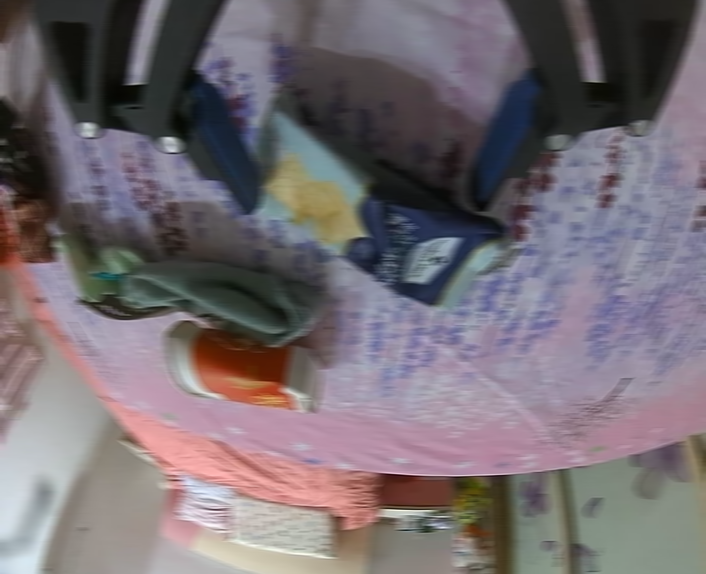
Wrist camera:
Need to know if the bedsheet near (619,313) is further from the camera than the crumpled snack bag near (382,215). Yes.
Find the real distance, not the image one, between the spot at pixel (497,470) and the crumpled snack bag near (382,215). Approximately 359 mm.
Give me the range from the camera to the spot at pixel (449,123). Approximately 107 mm.
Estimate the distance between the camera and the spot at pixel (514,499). Approximately 1474 mm.
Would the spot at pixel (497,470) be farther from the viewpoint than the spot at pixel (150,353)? Yes.
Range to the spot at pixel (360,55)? Approximately 96 mm.
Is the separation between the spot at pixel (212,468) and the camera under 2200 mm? Yes.
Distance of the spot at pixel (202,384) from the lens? Approximately 164 mm.
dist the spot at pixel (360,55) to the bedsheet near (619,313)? Approximately 200 mm.
